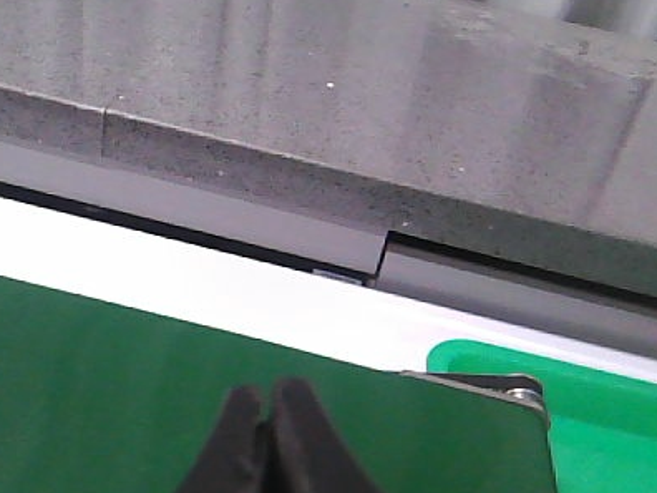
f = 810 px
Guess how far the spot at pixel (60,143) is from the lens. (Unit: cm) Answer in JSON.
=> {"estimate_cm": 58.6}
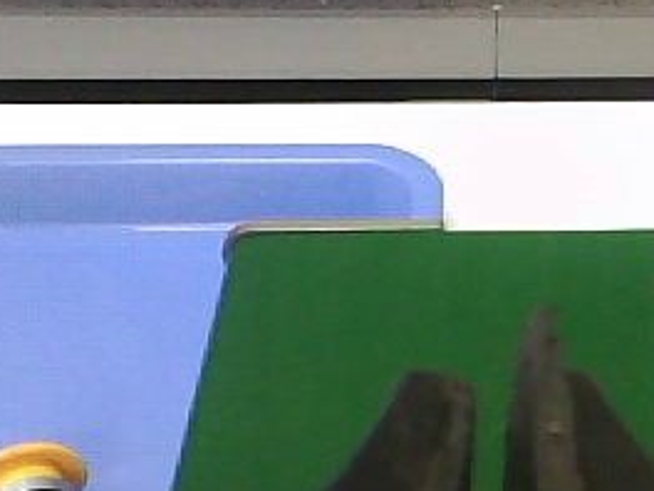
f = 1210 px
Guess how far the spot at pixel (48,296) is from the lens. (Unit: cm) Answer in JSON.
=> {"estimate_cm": 53.2}
